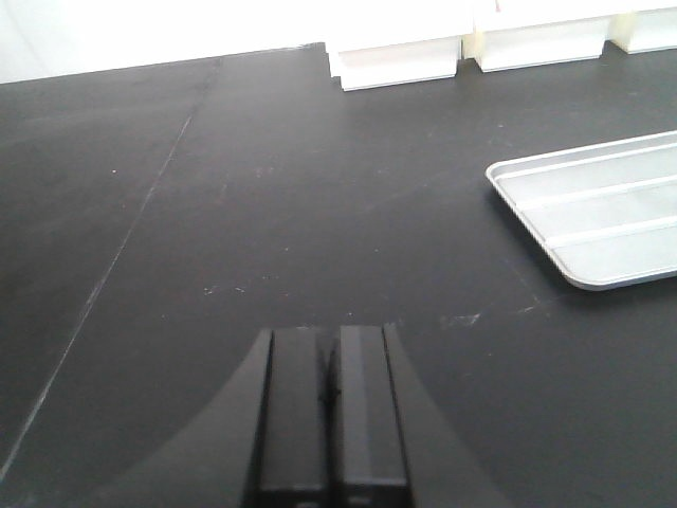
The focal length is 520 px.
Looking at the point at (329, 318) and the point at (251, 107), the one further back is the point at (251, 107).
As the crow flies, the point at (329, 318) to the point at (550, 50) is four hundred thirty-three millimetres.
From the camera, the point at (221, 66) is more distant than the point at (550, 50) by one hundred ninety-four millimetres.
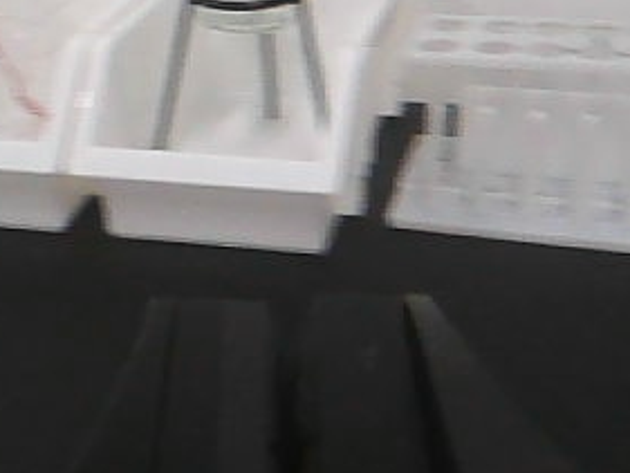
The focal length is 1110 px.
Looking at the point at (570, 433) and the point at (303, 151), the one further back is the point at (303, 151).
As the crow flies, the point at (245, 3) to the point at (570, 433) is two hundred ninety-two millimetres.
